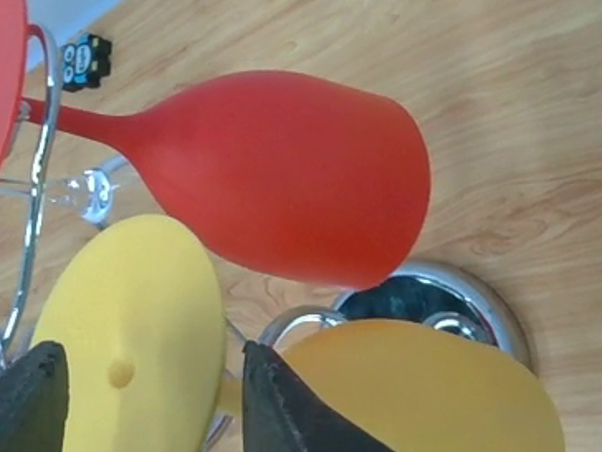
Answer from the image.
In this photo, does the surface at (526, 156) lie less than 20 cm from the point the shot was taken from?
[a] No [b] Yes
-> [a] No
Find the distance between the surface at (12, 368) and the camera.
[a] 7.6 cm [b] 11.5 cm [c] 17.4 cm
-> [b] 11.5 cm
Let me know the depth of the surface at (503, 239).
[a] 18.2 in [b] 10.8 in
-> [a] 18.2 in
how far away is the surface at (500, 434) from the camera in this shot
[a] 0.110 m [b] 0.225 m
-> [b] 0.225 m
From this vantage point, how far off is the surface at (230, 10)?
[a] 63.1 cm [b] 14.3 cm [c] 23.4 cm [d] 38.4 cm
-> [a] 63.1 cm
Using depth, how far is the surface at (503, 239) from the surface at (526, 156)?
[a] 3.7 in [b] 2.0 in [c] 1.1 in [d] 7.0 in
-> [b] 2.0 in
